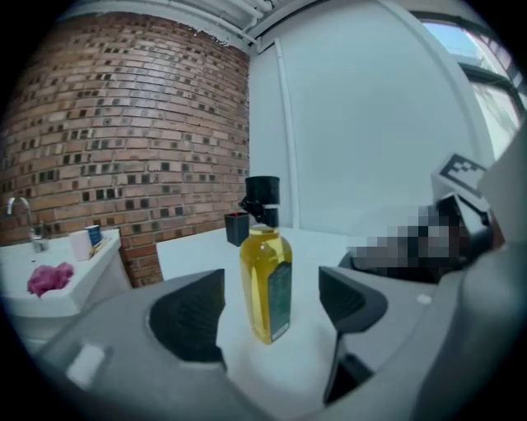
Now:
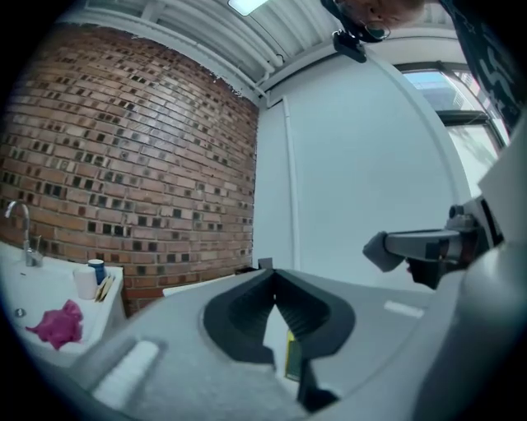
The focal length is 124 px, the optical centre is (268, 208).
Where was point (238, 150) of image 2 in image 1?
[227, 97]
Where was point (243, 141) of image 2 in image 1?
[232, 88]
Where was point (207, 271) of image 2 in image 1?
[203, 224]
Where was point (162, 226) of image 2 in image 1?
[152, 181]
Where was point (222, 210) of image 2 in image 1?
[213, 160]
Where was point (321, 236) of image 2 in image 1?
[321, 178]
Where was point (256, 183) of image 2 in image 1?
[250, 131]
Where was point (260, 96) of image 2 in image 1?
[250, 44]
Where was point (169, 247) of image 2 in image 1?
[161, 201]
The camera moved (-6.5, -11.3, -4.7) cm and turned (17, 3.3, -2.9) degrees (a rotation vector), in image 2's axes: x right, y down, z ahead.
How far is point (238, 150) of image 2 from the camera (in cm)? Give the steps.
Same point in image 1: (227, 97)
Lens distortion: too large to triangulate
Estimated depth: about 92.9 cm
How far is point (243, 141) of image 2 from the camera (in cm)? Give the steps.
Same point in image 1: (232, 88)
Lens distortion: too large to triangulate
Estimated depth: about 97.9 cm
